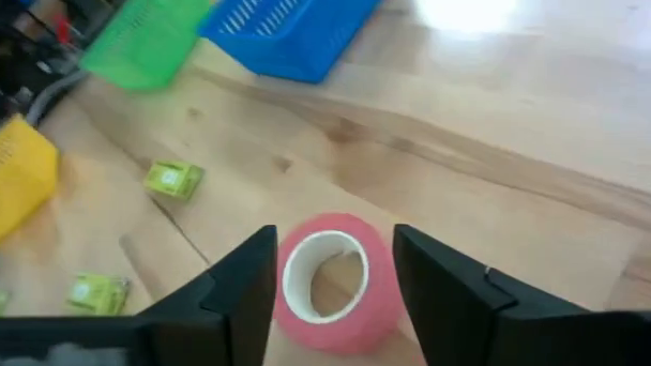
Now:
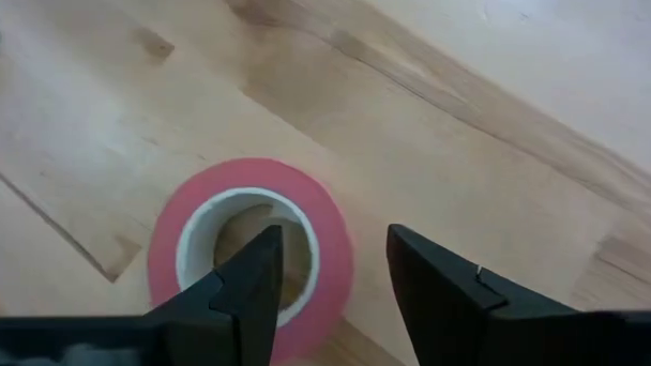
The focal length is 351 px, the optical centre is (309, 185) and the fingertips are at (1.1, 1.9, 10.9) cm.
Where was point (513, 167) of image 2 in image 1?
[535, 209]
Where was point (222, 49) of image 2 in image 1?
[320, 159]
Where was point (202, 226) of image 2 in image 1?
[299, 263]
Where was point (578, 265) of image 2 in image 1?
[608, 282]
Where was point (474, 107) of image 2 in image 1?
[496, 169]
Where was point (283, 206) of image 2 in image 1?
[348, 241]
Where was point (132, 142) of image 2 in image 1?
[266, 220]
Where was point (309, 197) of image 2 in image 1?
[364, 233]
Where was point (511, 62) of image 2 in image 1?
[522, 134]
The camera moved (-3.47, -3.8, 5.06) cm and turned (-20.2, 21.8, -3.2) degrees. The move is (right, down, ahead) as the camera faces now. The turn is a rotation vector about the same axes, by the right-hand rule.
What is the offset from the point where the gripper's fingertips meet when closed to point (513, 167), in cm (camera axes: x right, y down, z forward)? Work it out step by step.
Same point in image 1: (535, 209)
Lens distortion: small
Corrected for the turn = (535, 209) rotated by (20.2, -21.8, 3.2) degrees = (382, 95)
Disparity in x = 382 - 513 = -131 px
Pixels from centre = 382 - 309 = 73 px
Depth = (focal length * move right - pixels from centre * move ahead) / disparity = (351 * (-3.47) - 73 * 5.06) / (-131) = (-1217.97 - 369.38) / (-131) = -1587.35 / (-131) = 12.1 cm
Right of the camera = (x - centre x) * depth / focal length = (513 - 309) * 12.1 / 351 = 7.0 cm
Down from the camera = (y - centre y) * depth / focal length = (167 - 185) * 12.1 / 351 = -0.6 cm
Offset = (right, down, depth) - fingertips = (7.0, -0.6, 12.1) - (1.1, 1.9, 10.9) = (5.9, -2.5, 1.2) cm
Would closing now pinch that exact spot? no
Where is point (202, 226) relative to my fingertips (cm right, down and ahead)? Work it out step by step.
Same point in image 1: (299, 263)
Lens distortion: small
Corrected for the turn = (299, 263) rotated by (20.2, -21.8, 3.2) degrees = (156, 133)
Disparity in y = 133 - 226 = -93 px
Pixels from centre = 133 - 185 = -52 px
Depth = (focal length * move down - pixels from centre * move ahead) / disparity = (351 * (-3.8) - (-52) * 5.06) / (-93) = (-1333.8 - (-263.12)) / (-93) = -1070.68 / (-93) = 11.5 cm
Right of the camera = (x - centre x) * depth / focal length = (202 - 309) * 11.5 / 351 = -3.5 cm
Down from the camera = (y - centre y) * depth / focal length = (226 - 185) * 11.5 / 351 = 1.3 cm
Offset = (right, down, depth) - fingertips = (-3.5, 1.3, 11.5) - (1.1, 1.9, 10.9) = (-4.6, -0.6, 0.6) cm
Would closing now pinch that exact spot? maybe
